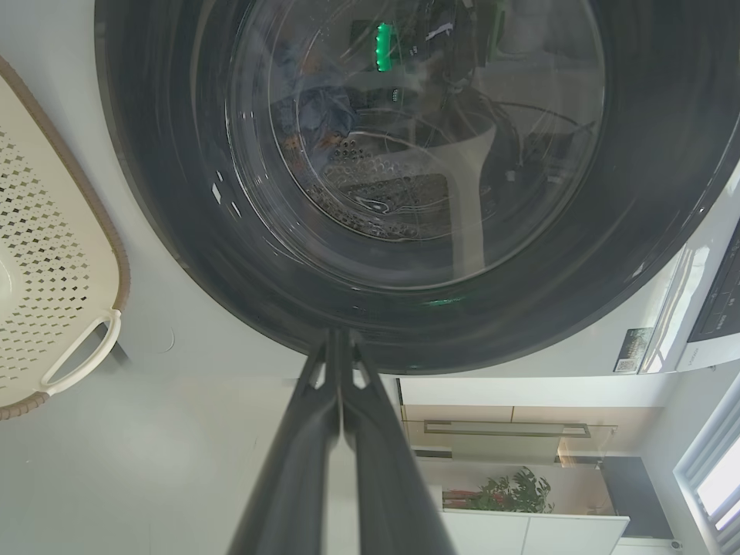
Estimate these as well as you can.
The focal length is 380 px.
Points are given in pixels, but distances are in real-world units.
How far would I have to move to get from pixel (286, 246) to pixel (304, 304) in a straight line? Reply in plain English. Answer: Just about 6.6 cm.
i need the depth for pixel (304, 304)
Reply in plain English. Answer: Roughly 40.7 cm from the viewpoint.
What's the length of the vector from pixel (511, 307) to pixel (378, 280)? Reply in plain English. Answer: Somewhere around 13.3 cm.
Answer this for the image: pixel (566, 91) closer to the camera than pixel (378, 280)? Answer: Yes
